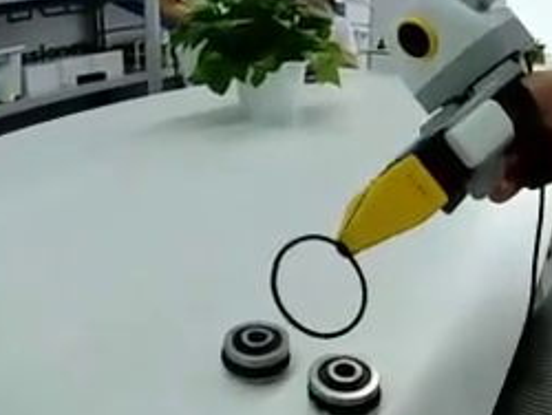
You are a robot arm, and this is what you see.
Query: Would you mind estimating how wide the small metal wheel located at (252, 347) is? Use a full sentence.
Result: The true width of the small metal wheel located at (252, 347) is 1.6 inches.
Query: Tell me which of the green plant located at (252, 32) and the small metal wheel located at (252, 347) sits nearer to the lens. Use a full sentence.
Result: Comparing how far the green plant located at (252, 32) and the small metal wheel located at (252, 347) are from the camera, the nearer is the small metal wheel.
